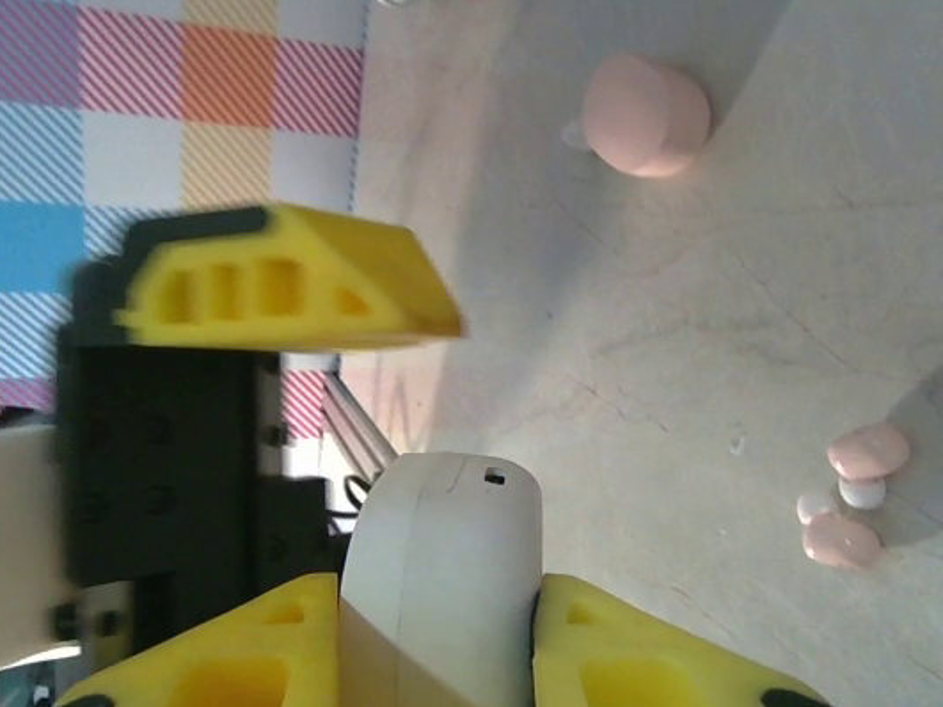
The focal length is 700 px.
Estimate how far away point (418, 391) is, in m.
0.548
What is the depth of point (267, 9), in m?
0.670
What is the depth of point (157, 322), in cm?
13.6
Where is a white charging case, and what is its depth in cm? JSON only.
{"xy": [435, 603], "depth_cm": 8.2}
